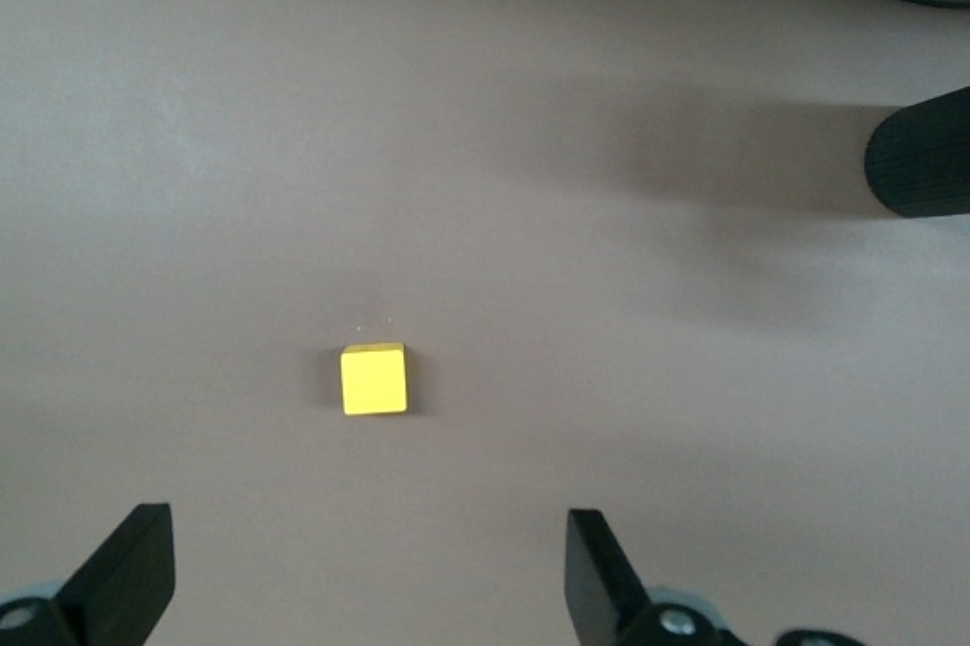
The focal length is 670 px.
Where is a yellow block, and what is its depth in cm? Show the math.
Location: (375, 390)
Edges: (372, 345), (375, 413)
Span in pixels = √((375 - 372)² + (413 - 345)²) = 68 px
Physical span ≈ 5.3 cm
Distance = focal length · physical span / span in pixels = 670 · 5.3 / 68 = 52.2 cm
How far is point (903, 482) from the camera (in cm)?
57.7
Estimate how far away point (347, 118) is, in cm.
57.2
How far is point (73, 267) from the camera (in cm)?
57.8
